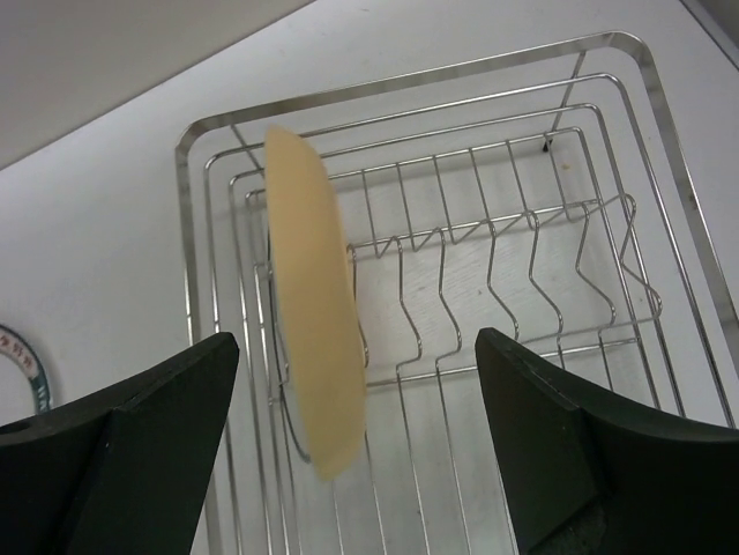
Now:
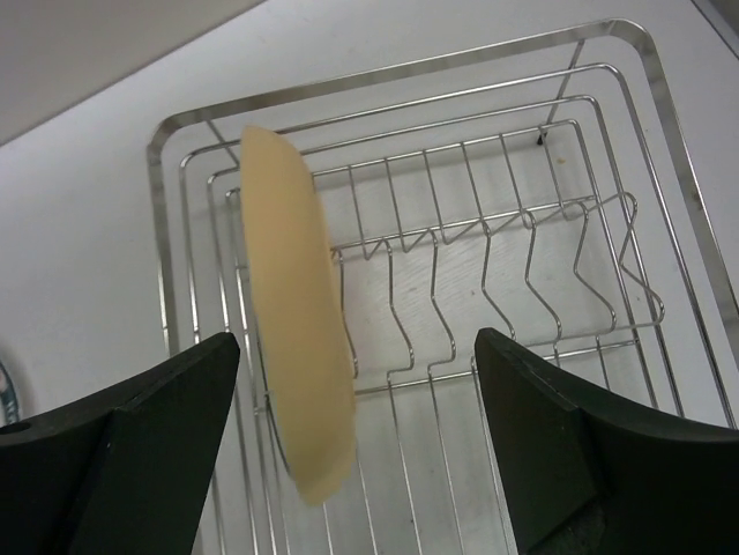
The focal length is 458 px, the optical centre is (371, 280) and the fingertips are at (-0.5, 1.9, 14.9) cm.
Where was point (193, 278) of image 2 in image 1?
[214, 274]
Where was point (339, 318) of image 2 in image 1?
[353, 312]
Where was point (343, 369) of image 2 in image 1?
[355, 360]
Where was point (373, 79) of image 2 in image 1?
[386, 87]
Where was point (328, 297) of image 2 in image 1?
[343, 292]
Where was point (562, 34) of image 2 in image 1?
[566, 45]
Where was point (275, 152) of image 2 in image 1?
[298, 152]
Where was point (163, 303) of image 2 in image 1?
[187, 296]
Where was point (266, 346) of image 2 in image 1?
[283, 335]
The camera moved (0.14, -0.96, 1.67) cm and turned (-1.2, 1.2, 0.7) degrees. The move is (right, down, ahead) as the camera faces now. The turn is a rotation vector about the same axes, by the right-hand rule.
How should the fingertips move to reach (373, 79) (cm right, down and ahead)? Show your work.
In image 1: (386, 87)
Lens distortion: small
Without the rotation = (386, 87) rotated by (1.2, -1.2, -0.7) degrees = (374, 76)
Parallax in y = 76 - 79 = -3 px, too small to triangulate
Estimated depth ≈ 27.5 cm
Right of the camera = (x - centre x) × depth / focal length = (373 - 371) × 27.5 / 458 = 0.1 cm
Down from the camera = (y - centre y) × depth / focal length = (79 - 280) × 27.5 / 458 = -12.1 cm
From the fingertips = (right, down, depth) - fingertips = (0.1, -12.1, 27.5) - (-0.5, 1.9, 14.9) = (0.6, -14.0, 12.6) cm
Would closing now pinch that exact spot? no
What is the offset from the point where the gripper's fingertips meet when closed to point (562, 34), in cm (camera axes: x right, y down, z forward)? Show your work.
In image 1: (566, 45)
Lens distortion: small
Without the rotation = (566, 45) rotated by (1.2, -1.2, -0.7) degrees = (554, 33)
Parallax in x = 554 - 562 = -8 px, too small to triangulate
Estimated depth ≈ 26.6 cm
Right of the camera ≈ 11.3 cm
Down from the camera ≈ -14.5 cm
From the fingertips = (right, down, depth) - fingertips = (11.3, -14.5, 26.6) - (-0.5, 1.9, 14.9) = (11.8, -16.4, 11.7) cm
Would closing now pinch that exact spot? no
